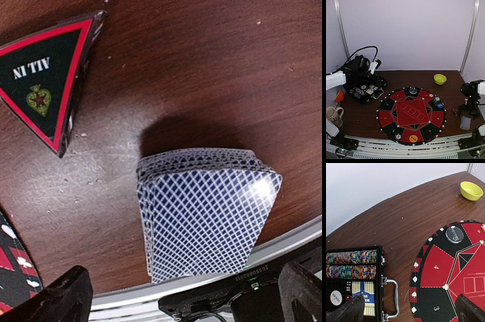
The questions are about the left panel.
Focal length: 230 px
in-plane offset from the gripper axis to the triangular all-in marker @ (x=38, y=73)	left: 60 mm / up: 89 mm
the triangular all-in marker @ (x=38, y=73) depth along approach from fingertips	21 mm
